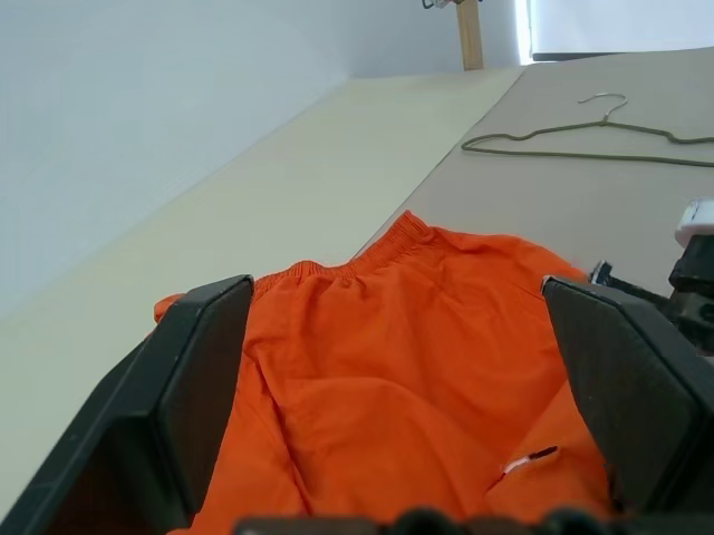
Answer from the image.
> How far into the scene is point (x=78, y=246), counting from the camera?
approximately 63.0 centimetres
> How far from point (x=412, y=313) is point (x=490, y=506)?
approximately 15.8 centimetres
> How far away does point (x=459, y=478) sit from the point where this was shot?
approximately 23.8 centimetres
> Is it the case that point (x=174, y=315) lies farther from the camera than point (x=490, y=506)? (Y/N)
N
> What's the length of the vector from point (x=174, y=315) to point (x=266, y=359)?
approximately 28.4 centimetres
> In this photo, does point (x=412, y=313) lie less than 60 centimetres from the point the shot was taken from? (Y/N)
Y
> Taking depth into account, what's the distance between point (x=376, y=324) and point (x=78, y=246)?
approximately 50.4 centimetres
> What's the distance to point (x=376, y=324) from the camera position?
approximately 35.7 centimetres
